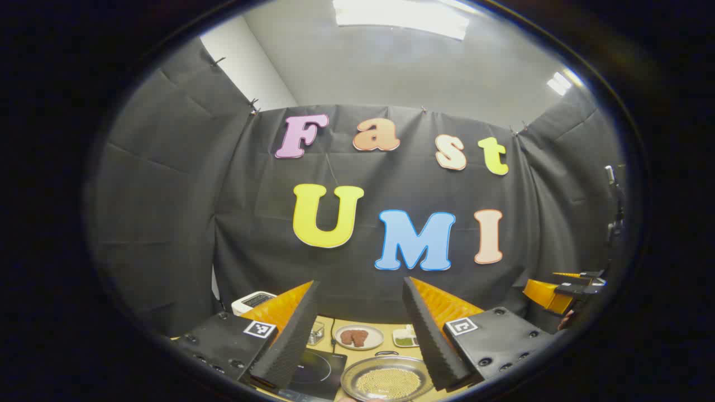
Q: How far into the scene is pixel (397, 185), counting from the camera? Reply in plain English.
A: The camera is 84.9 centimeters from pixel (397, 185).
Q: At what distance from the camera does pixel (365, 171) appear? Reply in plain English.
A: It's roughly 87.8 centimeters from the lens.
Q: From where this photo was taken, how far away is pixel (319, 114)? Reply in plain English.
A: Close to 98.4 centimeters.
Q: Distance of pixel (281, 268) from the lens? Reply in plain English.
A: Close to 80.6 centimeters.
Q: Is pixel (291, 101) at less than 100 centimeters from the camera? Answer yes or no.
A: no
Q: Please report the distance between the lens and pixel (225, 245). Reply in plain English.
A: 82.1 centimeters from the camera.
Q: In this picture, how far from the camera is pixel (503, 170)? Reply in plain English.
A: Somewhere near 80.3 centimeters.
